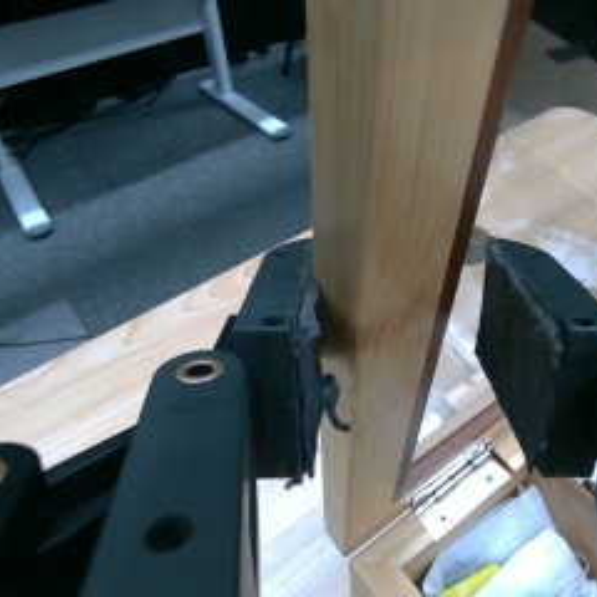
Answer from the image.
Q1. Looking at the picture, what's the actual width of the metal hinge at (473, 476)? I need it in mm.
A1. Roughly 17 mm.

